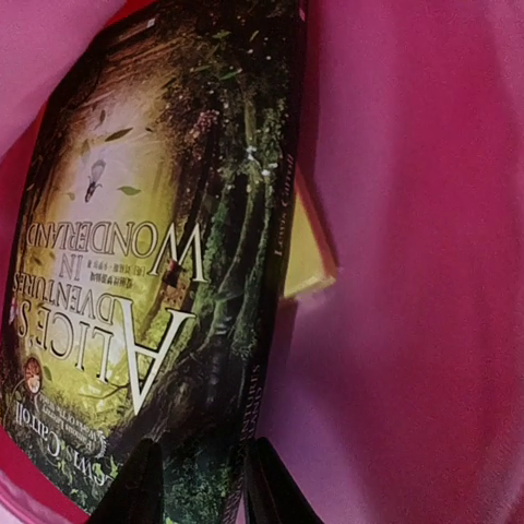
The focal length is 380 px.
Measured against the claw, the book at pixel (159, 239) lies left.
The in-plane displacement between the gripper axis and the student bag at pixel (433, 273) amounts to 58 millimetres right and 46 millimetres up.
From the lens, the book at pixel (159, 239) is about 107 millimetres away.
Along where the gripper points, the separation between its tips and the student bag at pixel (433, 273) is 16 millimetres.
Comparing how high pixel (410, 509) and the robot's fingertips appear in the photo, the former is lower.
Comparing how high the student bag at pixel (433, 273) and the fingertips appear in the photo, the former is higher.
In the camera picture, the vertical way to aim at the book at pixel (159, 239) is up.
